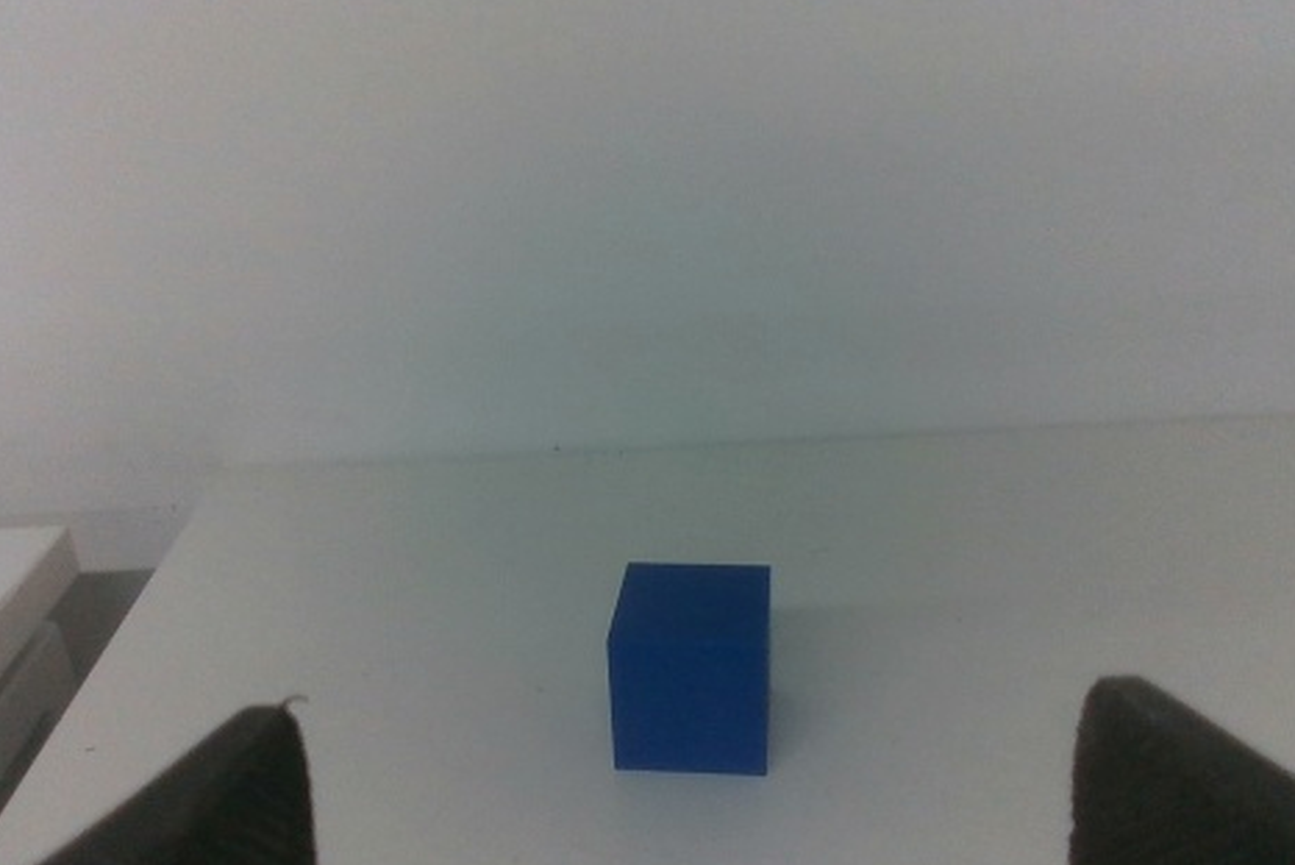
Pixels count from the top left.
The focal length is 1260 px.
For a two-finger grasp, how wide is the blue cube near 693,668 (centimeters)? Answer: 5.0 cm
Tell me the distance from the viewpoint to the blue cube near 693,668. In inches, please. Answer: 15.6 in
